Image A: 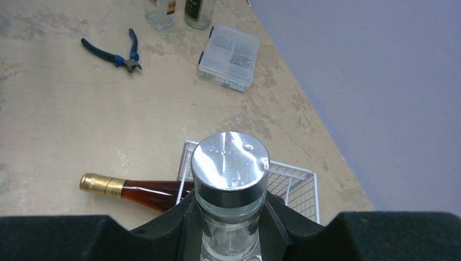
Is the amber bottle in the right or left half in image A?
Left.

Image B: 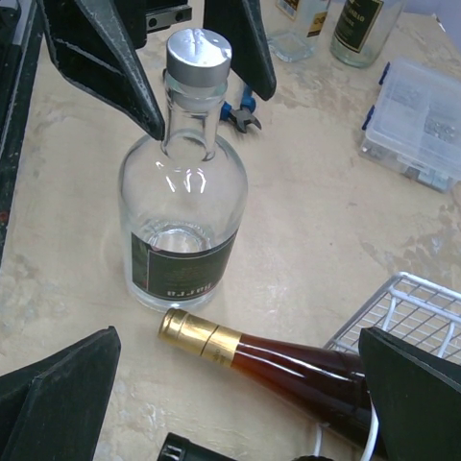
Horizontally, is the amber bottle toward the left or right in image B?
Right.

